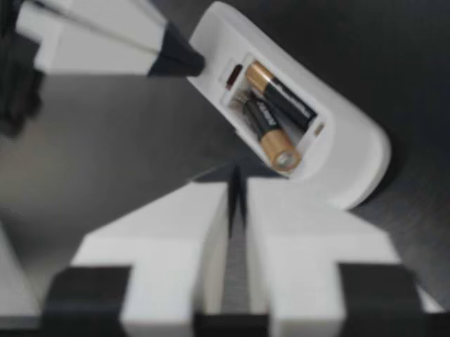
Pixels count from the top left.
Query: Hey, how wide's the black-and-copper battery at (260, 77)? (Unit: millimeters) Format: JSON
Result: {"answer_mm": 10}
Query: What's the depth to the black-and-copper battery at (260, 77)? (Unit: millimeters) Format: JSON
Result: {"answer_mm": 228}
